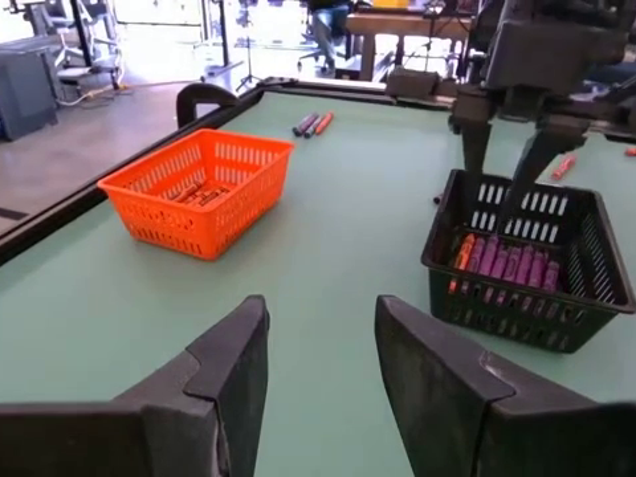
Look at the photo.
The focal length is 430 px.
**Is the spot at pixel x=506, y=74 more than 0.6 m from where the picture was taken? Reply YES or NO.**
NO

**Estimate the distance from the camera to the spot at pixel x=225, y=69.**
roughly 3.289 m

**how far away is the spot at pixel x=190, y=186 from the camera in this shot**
roughly 0.455 m

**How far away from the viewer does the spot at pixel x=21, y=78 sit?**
roughly 2.487 m

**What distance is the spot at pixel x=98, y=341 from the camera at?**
roughly 0.284 m

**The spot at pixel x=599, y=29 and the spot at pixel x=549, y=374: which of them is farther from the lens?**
the spot at pixel x=549, y=374

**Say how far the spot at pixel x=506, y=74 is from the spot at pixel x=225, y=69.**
roughly 3.377 m

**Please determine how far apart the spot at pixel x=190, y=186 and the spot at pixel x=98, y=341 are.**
roughly 0.214 m

